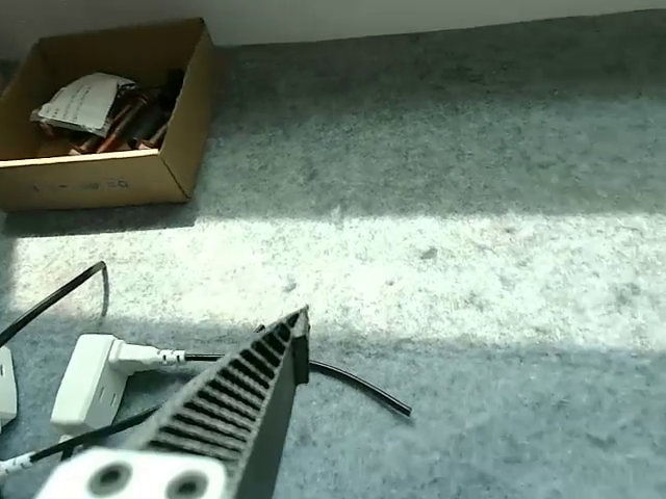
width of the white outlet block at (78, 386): 1.2 inches.
